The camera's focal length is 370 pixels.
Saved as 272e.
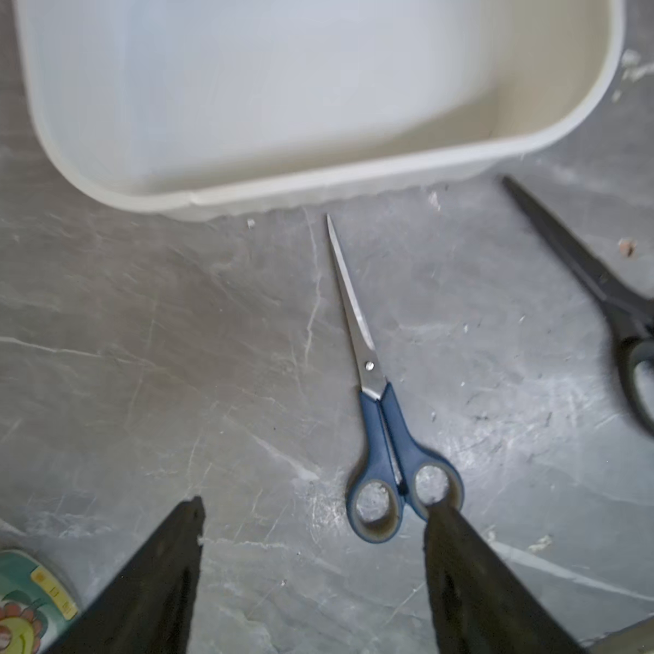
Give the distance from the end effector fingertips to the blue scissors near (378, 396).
120mm in a straight line.
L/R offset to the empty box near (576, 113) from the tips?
My estimate is 108mm right.
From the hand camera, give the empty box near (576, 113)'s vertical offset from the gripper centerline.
Approximately 90mm up.
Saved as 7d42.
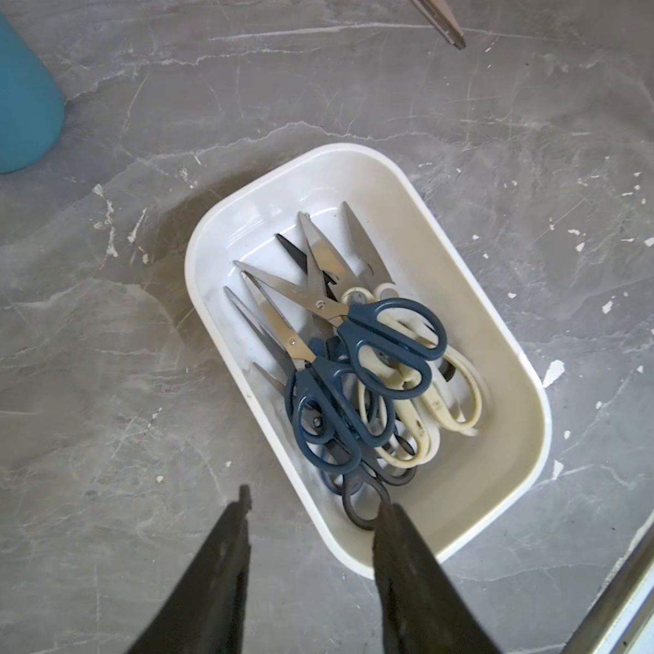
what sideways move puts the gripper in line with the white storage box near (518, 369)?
136mm right, roughly.
